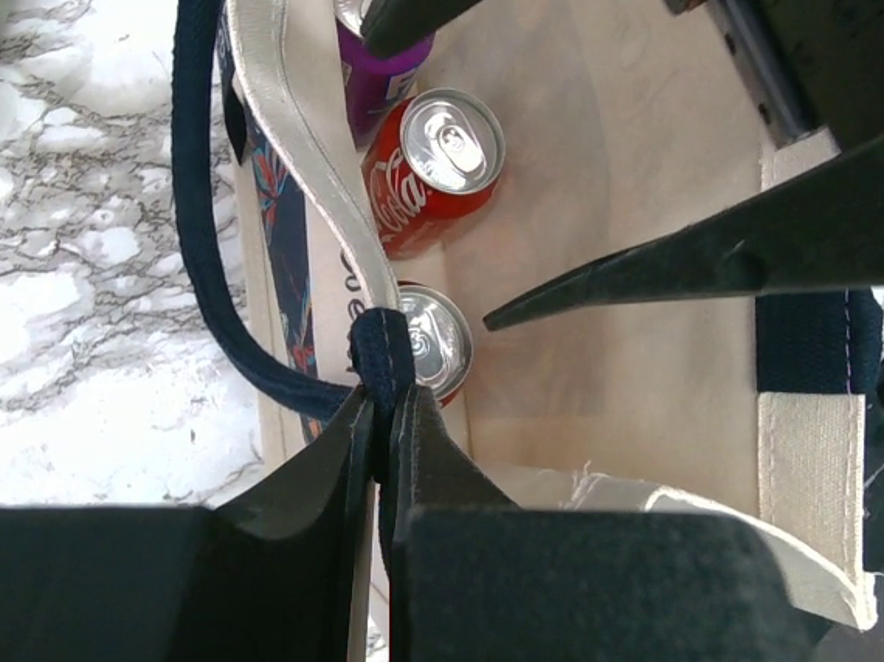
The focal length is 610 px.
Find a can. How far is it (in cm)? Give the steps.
Pixel: (433, 165)
Endpoints: (389, 117), (464, 216)
Span in the image = √((464 − 389)² + (216 − 117)²) = 124 px
Actual span ≈ 6.0 cm
Depth = focal length × actual span / span in the image = 610 × 6.0 / 124 = 29.5 cm
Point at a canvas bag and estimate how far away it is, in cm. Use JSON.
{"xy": [625, 408], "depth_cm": 26.7}
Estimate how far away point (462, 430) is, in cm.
37.4
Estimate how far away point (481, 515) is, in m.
0.03
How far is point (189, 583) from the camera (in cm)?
3.1
